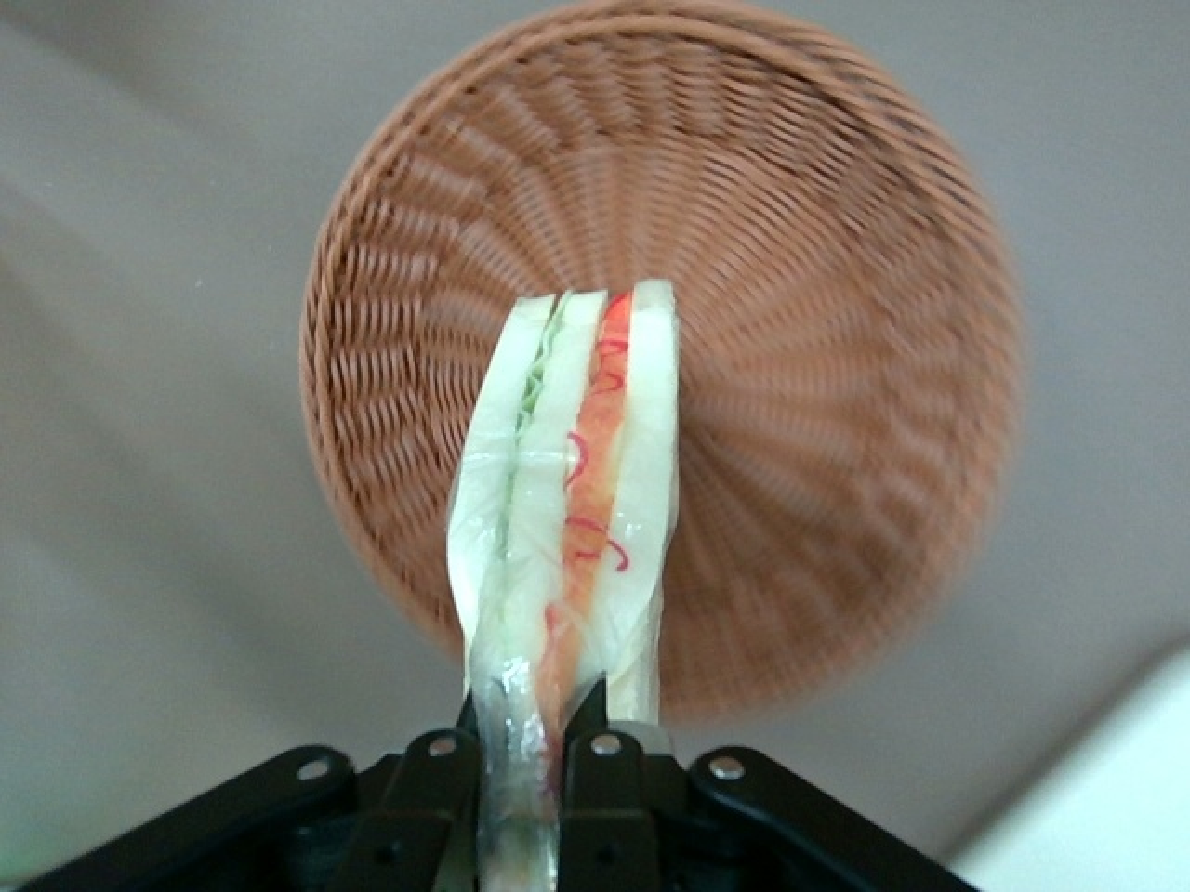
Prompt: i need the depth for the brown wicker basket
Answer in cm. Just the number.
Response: 30.7

